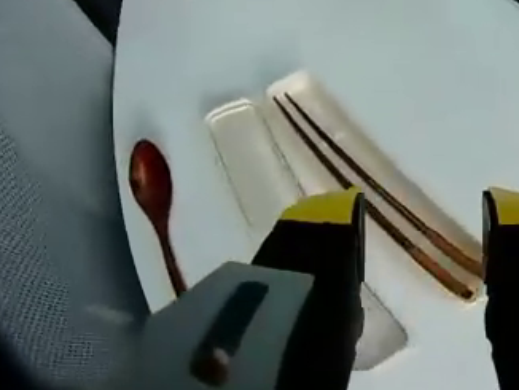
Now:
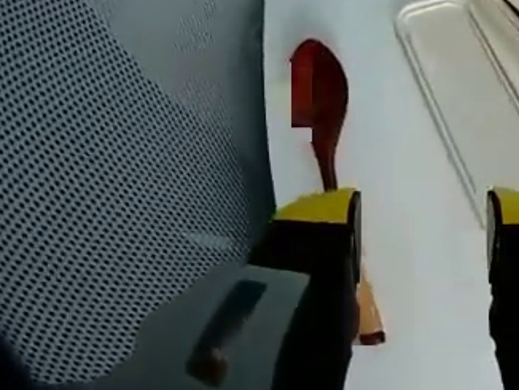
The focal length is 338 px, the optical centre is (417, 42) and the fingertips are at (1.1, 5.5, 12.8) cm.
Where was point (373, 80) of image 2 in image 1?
[190, 174]
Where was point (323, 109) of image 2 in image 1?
[157, 199]
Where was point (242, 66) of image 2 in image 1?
[96, 161]
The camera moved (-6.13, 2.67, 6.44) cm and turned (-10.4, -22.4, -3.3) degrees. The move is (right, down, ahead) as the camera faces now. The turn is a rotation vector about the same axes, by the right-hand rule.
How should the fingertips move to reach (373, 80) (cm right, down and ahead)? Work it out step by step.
In image 1: (190, 174)
Lens distortion: too large to triangulate
Depth by eye ≈ 21.3 cm
Right of the camera = (x − centre x) × depth / focal length = (373 − 417) × 21.3 / 338 = -2.8 cm
Down from the camera = (y − centre y) × depth / focal length = (80 − 42) × 21.3 / 338 = 2.4 cm
From the fingertips = (right, down, depth) − fingertips = (-2.8, 2.4, 21.3) − (1.1, 5.5, 12.8) = (-3.9, -3.1, 8.5) cm
Is that point where the fingertips would close? no
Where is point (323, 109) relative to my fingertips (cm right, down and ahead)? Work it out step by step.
In image 1: (157, 199)
Lens distortion: too large to triangulate
Depth by eye ≈ 19.1 cm
Right of the camera ≈ -5.5 cm
Down from the camera ≈ 3.9 cm
From the fingertips = (right, down, depth) − fingertips = (-5.5, 3.9, 19.1) − (1.1, 5.5, 12.8) = (-6.6, -1.6, 6.3) cm
Is that point where the fingertips would close? no
